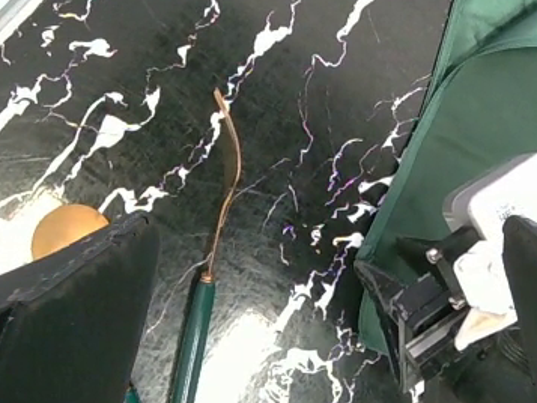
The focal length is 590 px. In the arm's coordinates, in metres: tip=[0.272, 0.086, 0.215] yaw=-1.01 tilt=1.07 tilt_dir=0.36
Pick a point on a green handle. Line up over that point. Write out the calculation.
Green handle: at (191, 349)
Spot straight below the gripper: (213, 237)
Error right in the picture ≈ -0.009 m
Error up in the picture ≈ -0.062 m
Picture right, in the arm's axes = (cos(yaw), sin(yaw)) = (cos(-1.01), sin(-1.01)) = (0.532, -0.847)
Picture up, in the arm's axes = (-sin(yaw), cos(yaw)) = (0.847, 0.532)
Move = error right × picture right + error up × picture up = -0.009 × (0.532, -0.847) + (-0.062) × (0.847, 0.532) = (-0.057, -0.025) m
Target = tip + move = (0.272, 0.086) + (-0.057, -0.025) = (0.215, 0.061) m
Length of the move = √((-0.057)² + (-0.025)²) = 0.062 m
Lined up before moving (within 0.02 m)? 0.062 ≥ 0.02, so no
